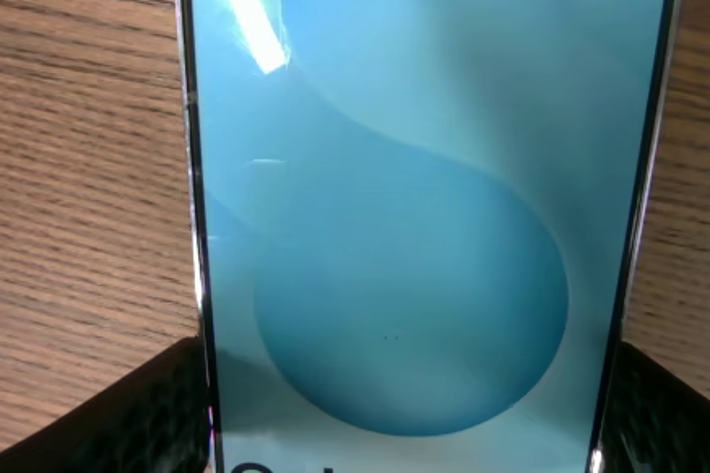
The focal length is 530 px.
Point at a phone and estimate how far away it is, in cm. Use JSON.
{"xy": [426, 26], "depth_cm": 7.1}
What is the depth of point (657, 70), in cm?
7.7
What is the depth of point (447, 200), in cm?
7.8
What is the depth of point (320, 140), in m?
0.08
